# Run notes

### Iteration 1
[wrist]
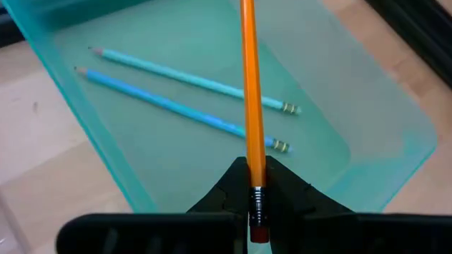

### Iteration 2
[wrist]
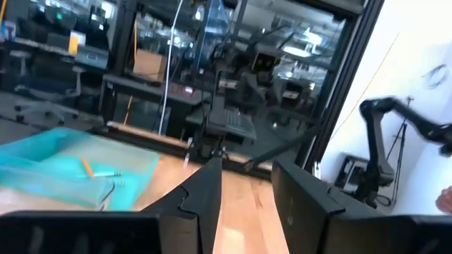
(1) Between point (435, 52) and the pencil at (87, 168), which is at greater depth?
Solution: point (435, 52)
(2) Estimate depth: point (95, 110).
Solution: ~3.127 m
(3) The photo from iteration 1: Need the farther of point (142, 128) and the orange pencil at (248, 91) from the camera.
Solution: point (142, 128)
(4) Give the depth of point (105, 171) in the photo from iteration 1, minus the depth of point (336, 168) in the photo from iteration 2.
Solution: -3.362 m
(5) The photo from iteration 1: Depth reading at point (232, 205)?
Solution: ~0.063 m
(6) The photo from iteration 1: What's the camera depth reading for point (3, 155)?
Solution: ~0.149 m
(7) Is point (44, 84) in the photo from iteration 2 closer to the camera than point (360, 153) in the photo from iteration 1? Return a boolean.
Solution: false
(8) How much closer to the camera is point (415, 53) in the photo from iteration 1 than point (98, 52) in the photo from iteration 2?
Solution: 1.412 m
